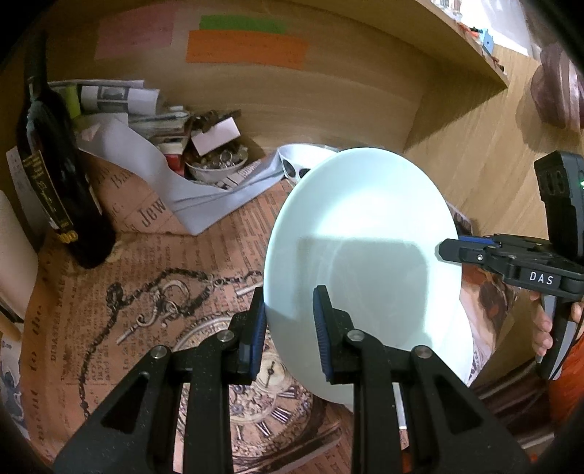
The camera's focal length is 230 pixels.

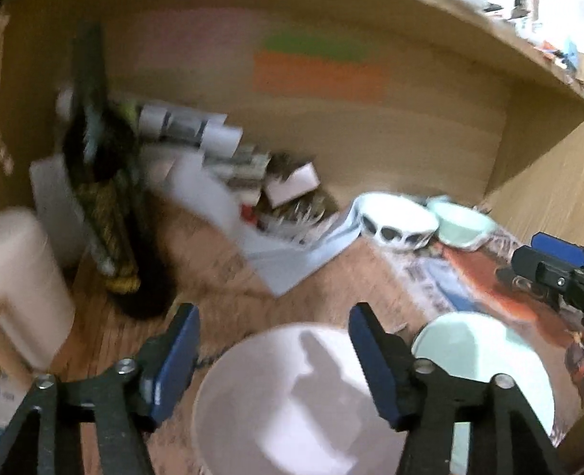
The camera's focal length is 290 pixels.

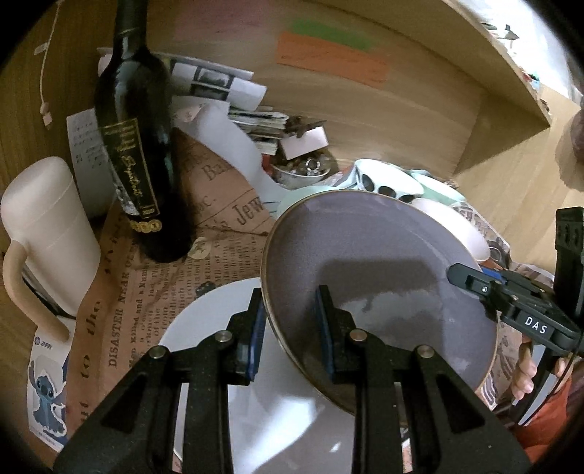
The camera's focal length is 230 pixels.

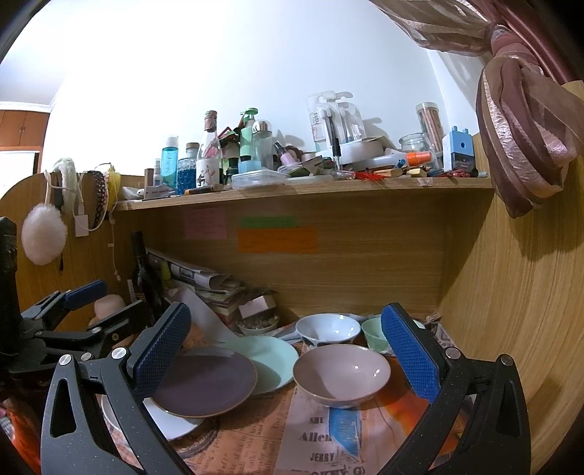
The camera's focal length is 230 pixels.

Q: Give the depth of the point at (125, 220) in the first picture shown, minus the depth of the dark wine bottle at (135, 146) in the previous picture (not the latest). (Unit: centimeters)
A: 8.6 cm.
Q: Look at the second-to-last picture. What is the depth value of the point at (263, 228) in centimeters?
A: About 26.1 cm.
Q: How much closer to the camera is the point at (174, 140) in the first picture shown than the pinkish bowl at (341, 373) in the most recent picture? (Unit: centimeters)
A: 10.0 cm.
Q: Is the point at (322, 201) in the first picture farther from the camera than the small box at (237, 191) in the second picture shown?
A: No.
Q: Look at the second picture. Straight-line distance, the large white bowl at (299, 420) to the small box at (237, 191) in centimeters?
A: About 26.3 cm.
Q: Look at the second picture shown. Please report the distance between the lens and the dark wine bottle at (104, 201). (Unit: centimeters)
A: About 19.7 cm.
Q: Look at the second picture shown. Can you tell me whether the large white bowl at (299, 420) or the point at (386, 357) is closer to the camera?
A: The point at (386, 357).
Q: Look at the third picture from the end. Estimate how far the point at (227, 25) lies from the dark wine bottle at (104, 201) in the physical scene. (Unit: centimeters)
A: About 30.3 cm.
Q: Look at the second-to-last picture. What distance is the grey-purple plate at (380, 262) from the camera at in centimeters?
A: About 16.8 cm.
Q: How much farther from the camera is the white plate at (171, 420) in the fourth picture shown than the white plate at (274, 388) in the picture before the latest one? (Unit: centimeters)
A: 9.0 cm.
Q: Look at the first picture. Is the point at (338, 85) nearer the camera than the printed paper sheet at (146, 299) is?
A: No.
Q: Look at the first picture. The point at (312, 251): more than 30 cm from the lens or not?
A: No.
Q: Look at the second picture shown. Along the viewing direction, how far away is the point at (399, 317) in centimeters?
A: About 32.1 cm.
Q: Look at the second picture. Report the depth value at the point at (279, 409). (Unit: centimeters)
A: About 21.2 cm.
